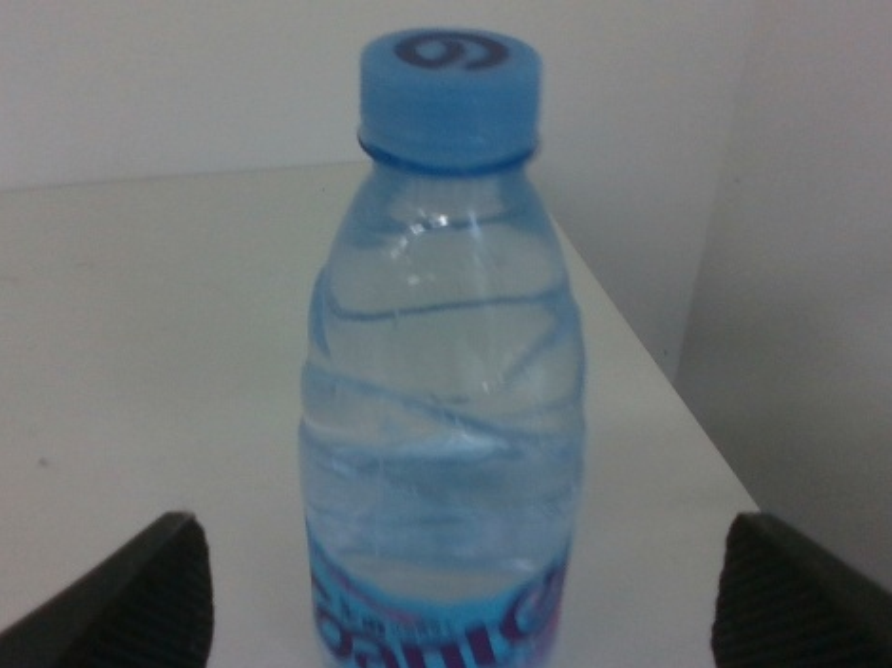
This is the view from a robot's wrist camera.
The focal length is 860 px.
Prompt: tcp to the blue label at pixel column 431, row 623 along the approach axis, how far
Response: Still 5.3 centimeters.

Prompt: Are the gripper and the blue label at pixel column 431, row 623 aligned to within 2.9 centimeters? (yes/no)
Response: No.

